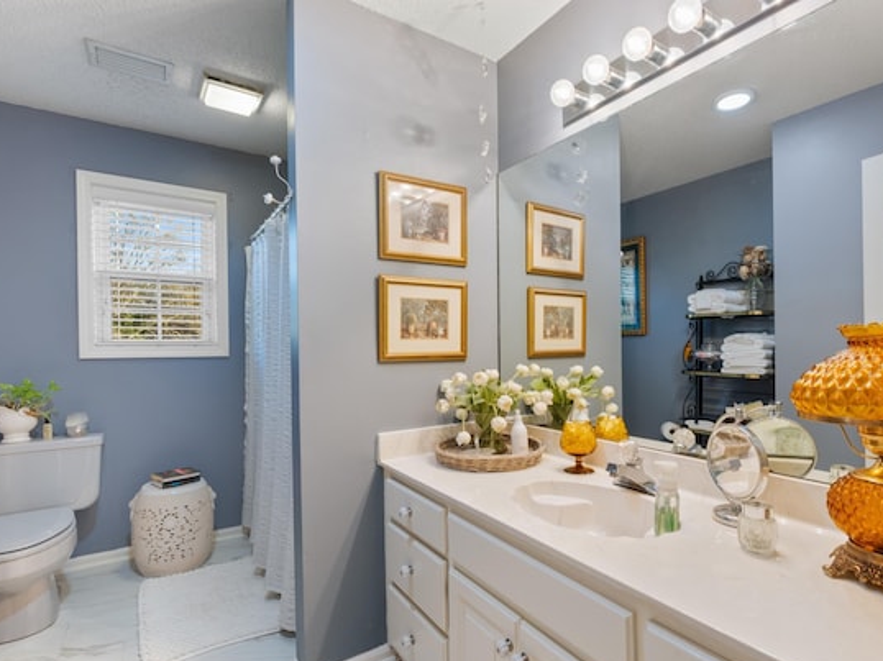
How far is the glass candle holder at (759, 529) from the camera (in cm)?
88.2
